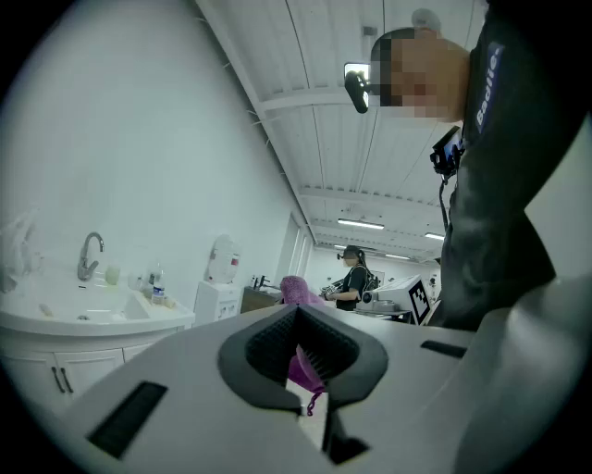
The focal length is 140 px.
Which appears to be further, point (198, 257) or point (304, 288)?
point (198, 257)

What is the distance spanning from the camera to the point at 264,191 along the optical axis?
2092 millimetres

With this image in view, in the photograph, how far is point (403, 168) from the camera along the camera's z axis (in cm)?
195.5

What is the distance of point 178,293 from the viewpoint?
949 mm

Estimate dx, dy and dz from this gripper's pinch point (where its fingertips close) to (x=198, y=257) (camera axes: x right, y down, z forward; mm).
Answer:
(-921, 154, 1033)

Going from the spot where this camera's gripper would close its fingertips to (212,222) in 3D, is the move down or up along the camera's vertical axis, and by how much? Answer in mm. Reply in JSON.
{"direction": "up", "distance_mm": 183}

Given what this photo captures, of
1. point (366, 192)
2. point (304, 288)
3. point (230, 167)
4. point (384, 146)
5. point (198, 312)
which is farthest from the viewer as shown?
point (366, 192)

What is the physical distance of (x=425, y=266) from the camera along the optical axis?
4.295 m

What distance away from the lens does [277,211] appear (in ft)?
8.916

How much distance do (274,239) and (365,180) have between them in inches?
88.50

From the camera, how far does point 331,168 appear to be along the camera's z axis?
2518 millimetres

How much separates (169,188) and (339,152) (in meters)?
2.319

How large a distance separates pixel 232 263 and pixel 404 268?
19.012 ft

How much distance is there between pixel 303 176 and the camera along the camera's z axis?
2.948m

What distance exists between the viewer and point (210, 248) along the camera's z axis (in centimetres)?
127.8

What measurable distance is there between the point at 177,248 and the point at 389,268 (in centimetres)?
587.8

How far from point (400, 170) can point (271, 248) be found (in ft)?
9.269

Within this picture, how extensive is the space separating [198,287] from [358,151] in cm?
278.9

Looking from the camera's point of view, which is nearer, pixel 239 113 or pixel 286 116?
pixel 239 113

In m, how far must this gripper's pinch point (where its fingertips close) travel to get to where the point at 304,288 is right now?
0.051

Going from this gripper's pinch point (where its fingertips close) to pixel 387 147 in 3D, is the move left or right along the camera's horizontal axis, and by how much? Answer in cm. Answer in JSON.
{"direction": "right", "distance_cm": 137.2}

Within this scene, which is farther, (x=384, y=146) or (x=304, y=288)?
(x=384, y=146)

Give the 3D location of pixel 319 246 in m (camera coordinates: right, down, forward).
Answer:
(0.817, 0.384, 4.810)

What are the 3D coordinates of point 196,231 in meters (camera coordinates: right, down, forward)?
(-0.888, -0.034, 1.093)

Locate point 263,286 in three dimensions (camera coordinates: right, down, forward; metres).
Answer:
(-0.564, 0.870, 2.275)

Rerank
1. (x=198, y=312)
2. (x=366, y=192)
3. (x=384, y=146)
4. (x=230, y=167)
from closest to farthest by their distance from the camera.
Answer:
(x=198, y=312) < (x=230, y=167) < (x=384, y=146) < (x=366, y=192)

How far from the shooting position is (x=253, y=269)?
85.43 inches
